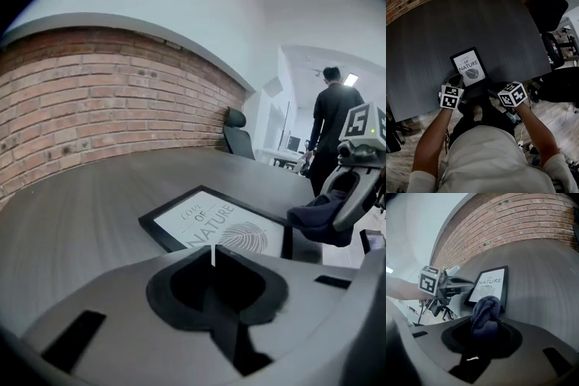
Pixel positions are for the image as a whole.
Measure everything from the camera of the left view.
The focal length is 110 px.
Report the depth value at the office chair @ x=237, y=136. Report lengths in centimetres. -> Approx. 94.9 centimetres.
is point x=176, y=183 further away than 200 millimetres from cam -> Yes.
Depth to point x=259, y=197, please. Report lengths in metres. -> Approx. 0.245 metres.
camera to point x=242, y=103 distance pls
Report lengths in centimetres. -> Approx. 102.8 centimetres.
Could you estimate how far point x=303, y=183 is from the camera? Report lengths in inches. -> Approx. 13.5 inches.
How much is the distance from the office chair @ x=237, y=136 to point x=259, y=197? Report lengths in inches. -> Approx. 36.6 inches.
